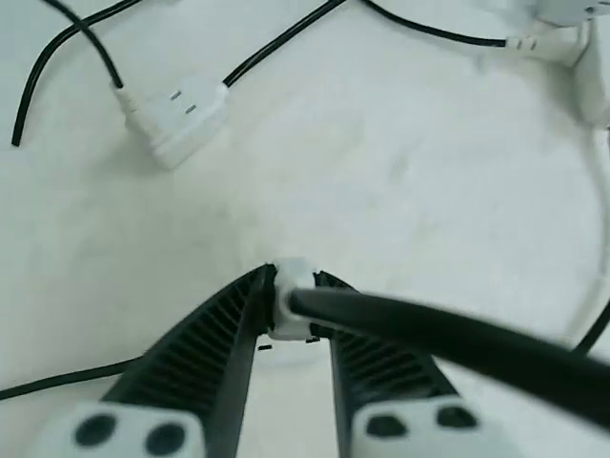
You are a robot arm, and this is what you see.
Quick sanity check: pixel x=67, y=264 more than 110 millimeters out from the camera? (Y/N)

Y

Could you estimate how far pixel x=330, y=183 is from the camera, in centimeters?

24 centimeters

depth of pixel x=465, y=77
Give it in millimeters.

261 millimeters

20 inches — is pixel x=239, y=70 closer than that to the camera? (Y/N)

Y

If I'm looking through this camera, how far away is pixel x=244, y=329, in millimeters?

109 millimeters

